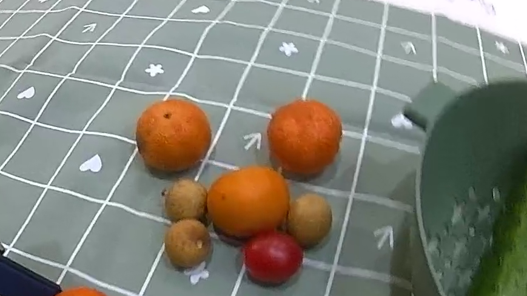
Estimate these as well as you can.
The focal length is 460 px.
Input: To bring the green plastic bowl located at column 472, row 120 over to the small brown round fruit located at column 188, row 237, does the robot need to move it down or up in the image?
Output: down
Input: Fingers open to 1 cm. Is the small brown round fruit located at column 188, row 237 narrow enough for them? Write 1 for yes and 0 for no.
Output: 0
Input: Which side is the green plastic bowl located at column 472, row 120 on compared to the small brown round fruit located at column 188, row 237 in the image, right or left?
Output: right
